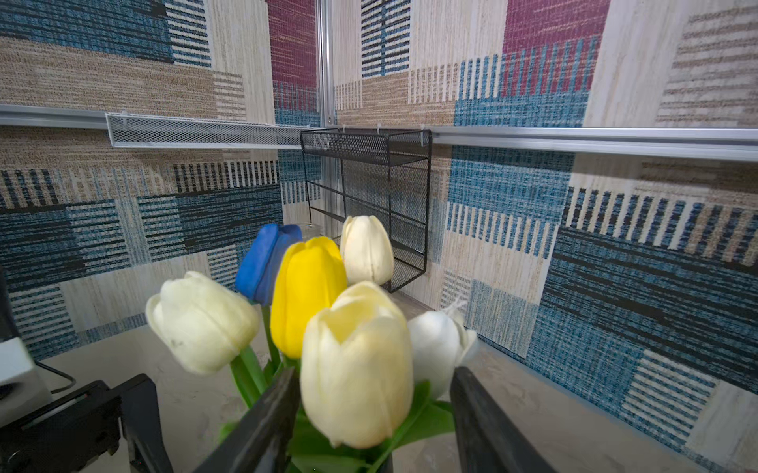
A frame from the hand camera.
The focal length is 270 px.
Q: Would the gripper's fingertips need to travel more than 2 inches in a straight line to reach the flower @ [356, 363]? Reply YES or NO.
A: NO.
Q: To land on the blue tulip @ [259, 268], should the flower move up or down on screen?
A: Up.
Q: To end up at the cream-white tulip @ [203, 319], should the flower be nudged left or right?
A: Left.
Q: Which sideways direction should the gripper take to line up with the blue tulip @ [259, 268]?
A: Left.
